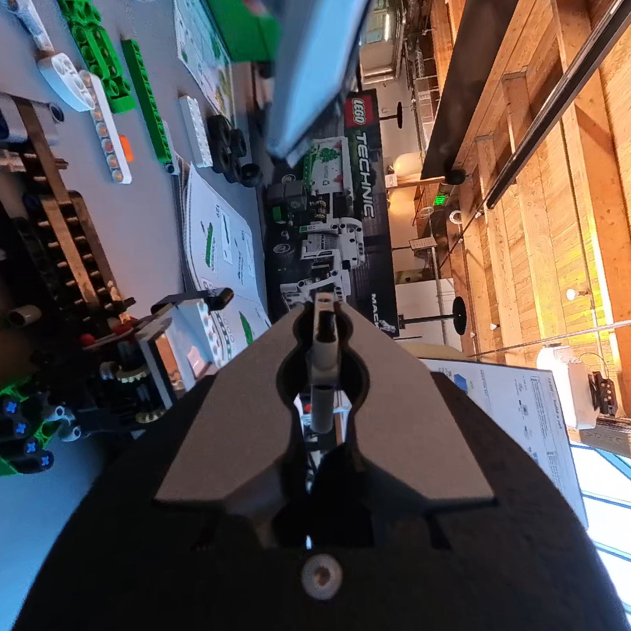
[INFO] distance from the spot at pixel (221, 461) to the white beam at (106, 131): 22 cm.
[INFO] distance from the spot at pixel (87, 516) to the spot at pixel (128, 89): 26 cm.
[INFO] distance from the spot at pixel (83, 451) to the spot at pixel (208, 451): 13 cm.
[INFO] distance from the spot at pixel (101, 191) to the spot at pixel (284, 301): 33 cm.
